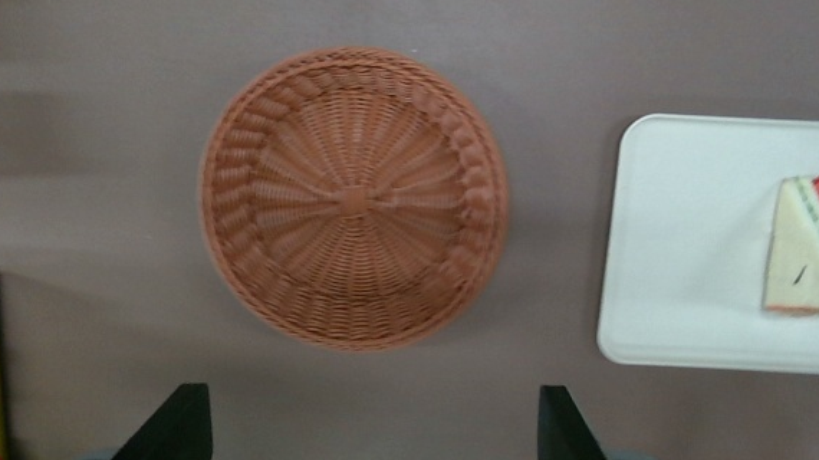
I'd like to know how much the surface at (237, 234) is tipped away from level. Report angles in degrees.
55 degrees
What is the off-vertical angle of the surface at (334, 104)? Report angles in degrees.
81 degrees
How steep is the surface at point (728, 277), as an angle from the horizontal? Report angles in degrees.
0 degrees
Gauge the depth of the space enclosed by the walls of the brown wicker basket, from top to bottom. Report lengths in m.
0.047 m
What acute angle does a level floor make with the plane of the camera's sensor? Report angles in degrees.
13 degrees
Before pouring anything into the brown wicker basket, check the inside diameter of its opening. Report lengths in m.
0.274 m
